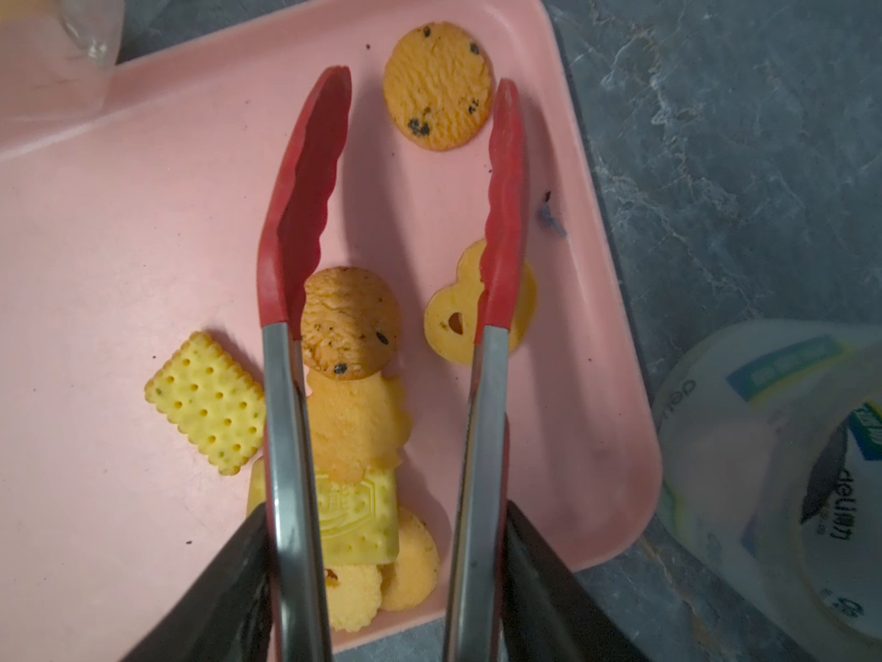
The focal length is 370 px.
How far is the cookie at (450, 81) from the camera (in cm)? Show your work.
Actual size ≈ 4.1 cm
Opposite edges: (387, 106), (490, 67)
Size in the image = √((490 − 387)² + (106 − 67)²) = 110 px
Distance = focal length × actual size / size in the image = 370 × 4.1 / 110 = 13.8 cm
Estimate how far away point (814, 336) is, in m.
0.125
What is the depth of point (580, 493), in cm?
15.5
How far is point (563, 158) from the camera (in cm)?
14.4
